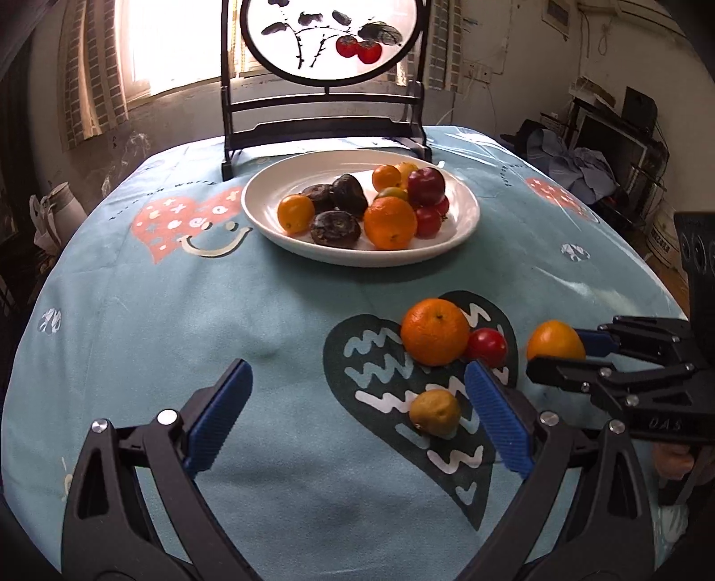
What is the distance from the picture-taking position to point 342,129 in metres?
0.437

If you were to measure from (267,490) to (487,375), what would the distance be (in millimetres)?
123

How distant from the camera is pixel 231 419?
0.282ft

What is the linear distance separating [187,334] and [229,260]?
0.278 ft

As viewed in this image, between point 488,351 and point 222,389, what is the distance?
0.148 m

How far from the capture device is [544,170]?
0.866m

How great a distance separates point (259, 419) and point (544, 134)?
1.337m

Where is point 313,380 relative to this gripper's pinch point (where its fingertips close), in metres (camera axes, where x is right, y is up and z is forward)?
(-0.027, -0.025, 0.029)

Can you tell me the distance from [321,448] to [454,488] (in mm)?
78

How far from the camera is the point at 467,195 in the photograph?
0.288 meters

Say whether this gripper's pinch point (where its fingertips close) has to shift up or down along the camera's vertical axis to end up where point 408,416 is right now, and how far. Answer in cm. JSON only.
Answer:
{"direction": "down", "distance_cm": 4.3}

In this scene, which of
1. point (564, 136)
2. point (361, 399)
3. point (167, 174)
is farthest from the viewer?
point (564, 136)

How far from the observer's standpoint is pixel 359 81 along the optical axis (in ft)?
1.218

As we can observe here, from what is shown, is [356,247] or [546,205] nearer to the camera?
[356,247]

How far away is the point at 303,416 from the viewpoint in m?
0.142

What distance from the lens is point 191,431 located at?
6.2cm

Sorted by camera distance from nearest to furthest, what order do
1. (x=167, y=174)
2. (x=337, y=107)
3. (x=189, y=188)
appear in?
(x=189, y=188) < (x=167, y=174) < (x=337, y=107)

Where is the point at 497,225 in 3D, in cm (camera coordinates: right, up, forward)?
(17.0, 7.2, 30.0)

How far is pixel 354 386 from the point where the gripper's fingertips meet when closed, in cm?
4.1

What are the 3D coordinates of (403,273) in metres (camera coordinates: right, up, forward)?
(0.038, 0.009, 0.230)

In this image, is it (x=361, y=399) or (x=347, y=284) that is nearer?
(x=361, y=399)

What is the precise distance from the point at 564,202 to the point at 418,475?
48.1 centimetres

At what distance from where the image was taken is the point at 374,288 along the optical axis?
0.708 feet

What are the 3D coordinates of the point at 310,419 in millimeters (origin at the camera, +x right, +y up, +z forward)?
(-27, -77, 141)

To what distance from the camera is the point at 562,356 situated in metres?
0.123

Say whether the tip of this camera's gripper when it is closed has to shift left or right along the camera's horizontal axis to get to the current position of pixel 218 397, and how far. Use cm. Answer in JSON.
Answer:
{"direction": "left", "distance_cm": 4.8}
